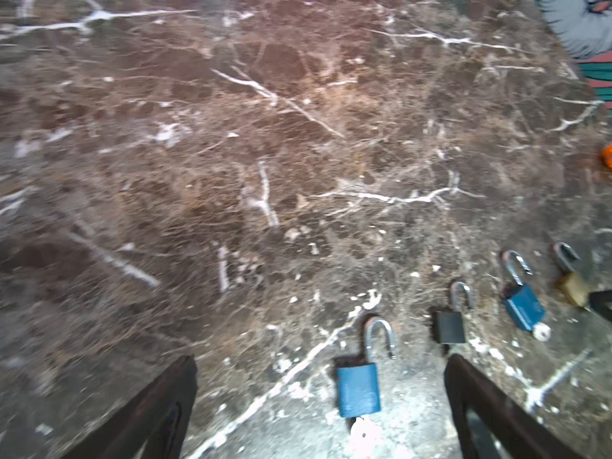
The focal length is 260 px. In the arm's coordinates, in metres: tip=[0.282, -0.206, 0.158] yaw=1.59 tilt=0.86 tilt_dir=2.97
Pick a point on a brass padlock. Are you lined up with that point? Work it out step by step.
Brass padlock: at (571, 284)
Spot straight below the gripper: (278, 347)
Offset right in the picture: about 0.349 m
Offset up in the picture: about 0.059 m
Picture right, in the arm's axes = (cos(yaw), sin(yaw)) = (cos(1.59), sin(1.59)) = (-0.019, 1.000)
Picture up, in the arm's axes = (-sin(yaw), cos(yaw)) = (-1.000, -0.019)
Move = offset right * picture right + offset up * picture up = 0.349 * (-0.019, 1.000) + 0.059 * (-1.000, -0.019) = (-0.066, 0.348) m
New position = tip + move = (0.282, -0.206) + (-0.066, 0.348) = (0.216, 0.142) m
Distance to move = sqrt((-0.066)^2 + 0.348^2) = 0.354 m
Lined up (within 0.02 m)? 0.354 >= 0.02, so no
